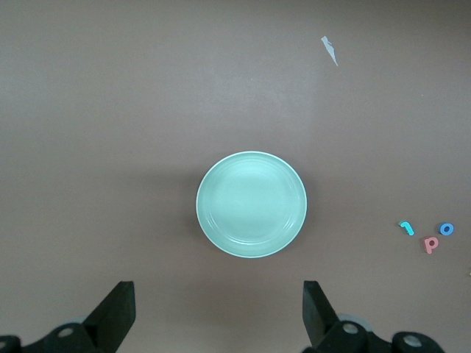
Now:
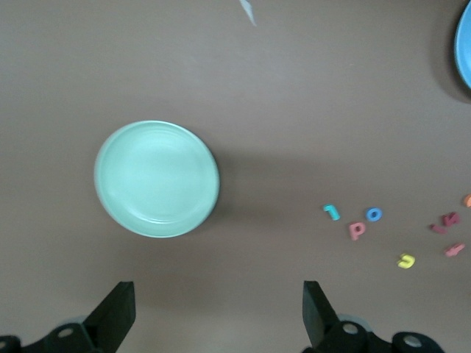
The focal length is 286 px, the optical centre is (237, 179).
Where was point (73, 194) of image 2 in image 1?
[170, 220]
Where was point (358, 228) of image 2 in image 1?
[431, 242]
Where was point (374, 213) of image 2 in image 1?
[447, 228]
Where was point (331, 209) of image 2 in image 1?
[406, 225]
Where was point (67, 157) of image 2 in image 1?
[165, 186]
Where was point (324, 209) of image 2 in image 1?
[400, 225]
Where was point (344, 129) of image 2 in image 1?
[417, 152]
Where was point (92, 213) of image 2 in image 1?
[186, 237]
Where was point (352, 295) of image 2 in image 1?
[427, 307]
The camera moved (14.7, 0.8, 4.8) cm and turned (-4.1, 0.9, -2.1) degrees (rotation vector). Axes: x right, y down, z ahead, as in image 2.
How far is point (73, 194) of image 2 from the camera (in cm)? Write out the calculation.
Same point in image 1: (170, 220)
Lens distortion: small
With the camera's turn undone = (170, 220) rotated by (4.1, -0.9, 2.1) degrees = (165, 197)
Disparity in x = 165 - 73 = 92 px
Pixels from centre = 165 - 237 = -72 px
Depth = (focal length * move right - pixels from centre * move ahead) / disparity = (286 * 14.7 - (-72) * 4.8) / 92 = (4204.2 - (-345.6)) / 92 = 4549.8 / 92 = 49.5 cm
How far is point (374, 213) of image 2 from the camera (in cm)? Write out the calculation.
Same point in image 1: (447, 228)
Lens distortion: small
With the camera's turn undone = (447, 228) rotated by (4.1, -0.9, 2.1) degrees = (437, 214)
Disparity in x = 437 - 374 = 63 px
Pixels from centre = 437 - 237 = 200 px
Depth = (focal length * move right - pixels from centre * move ahead) / disparity = (286 * 14.7 - 200 * 4.8) / 63 = (4204.2 - 960) / 63 = 3244.2 / 63 = 51.5 cm
